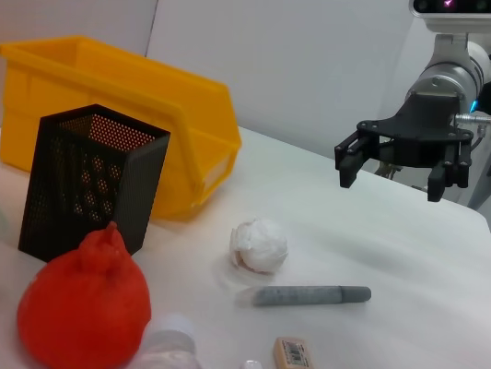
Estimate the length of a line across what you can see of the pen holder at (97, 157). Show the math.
Actual size ≈ 9.3 cm
Opposite edges: (31, 175), (153, 198)
Size in the image = √((153 − 31)² + (198 − 175)²) = 124 px
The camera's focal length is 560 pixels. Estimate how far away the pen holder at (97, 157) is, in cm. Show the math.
Depth = focal length × actual size ÷ size in the image = 560 × 9.3 ÷ 124 = 42.0 cm
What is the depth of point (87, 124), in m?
0.461
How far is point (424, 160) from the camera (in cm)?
46.3
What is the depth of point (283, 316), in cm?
45.0
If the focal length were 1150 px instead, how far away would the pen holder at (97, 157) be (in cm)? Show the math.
Depth = focal length × actual size ÷ size in the image = 1150 × 9.3 ÷ 124 = 86.2 cm
